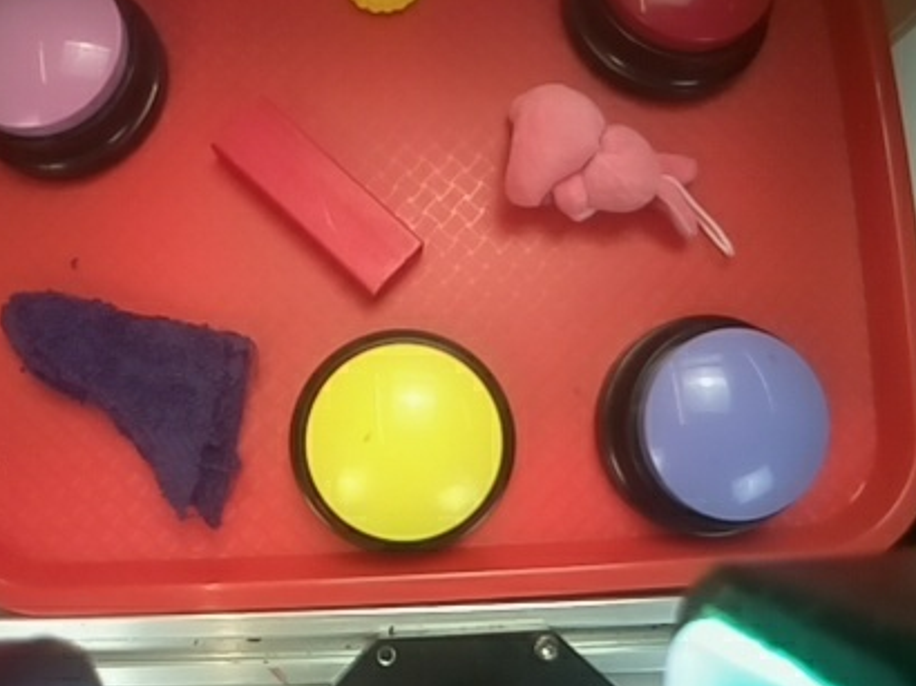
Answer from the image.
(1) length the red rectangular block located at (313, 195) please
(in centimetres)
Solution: 9.5
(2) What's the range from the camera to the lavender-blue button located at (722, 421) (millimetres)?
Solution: 275
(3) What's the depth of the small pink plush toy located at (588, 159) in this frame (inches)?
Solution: 10.9
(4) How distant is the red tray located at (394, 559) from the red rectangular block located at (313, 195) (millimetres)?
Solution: 153
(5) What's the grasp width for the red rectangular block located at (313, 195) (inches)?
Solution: 1.1
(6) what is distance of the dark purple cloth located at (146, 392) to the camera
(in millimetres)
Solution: 304
